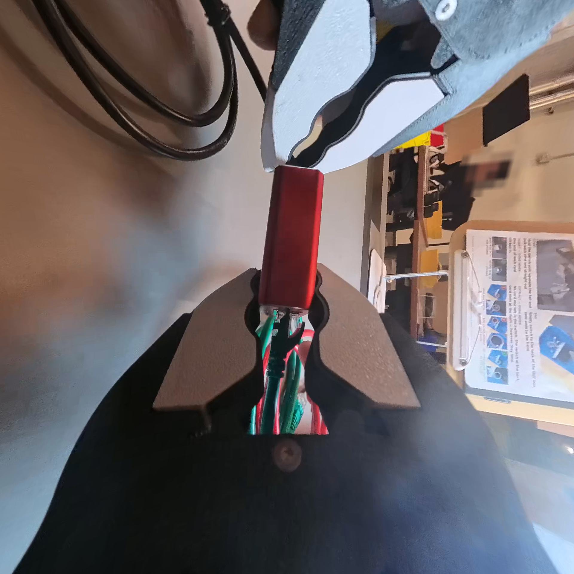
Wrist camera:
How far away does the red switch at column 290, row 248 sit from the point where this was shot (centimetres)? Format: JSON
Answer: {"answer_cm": 9.9}
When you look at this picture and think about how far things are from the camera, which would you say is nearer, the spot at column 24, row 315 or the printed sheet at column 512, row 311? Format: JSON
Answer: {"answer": "spot at column 24, row 315"}
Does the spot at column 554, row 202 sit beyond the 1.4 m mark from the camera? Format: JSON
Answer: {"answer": true}
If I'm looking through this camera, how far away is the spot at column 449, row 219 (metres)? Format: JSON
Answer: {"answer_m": 2.230}
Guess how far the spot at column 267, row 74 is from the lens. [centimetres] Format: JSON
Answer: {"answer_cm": 21.1}
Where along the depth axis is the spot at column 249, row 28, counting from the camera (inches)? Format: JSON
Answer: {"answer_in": 3.9}
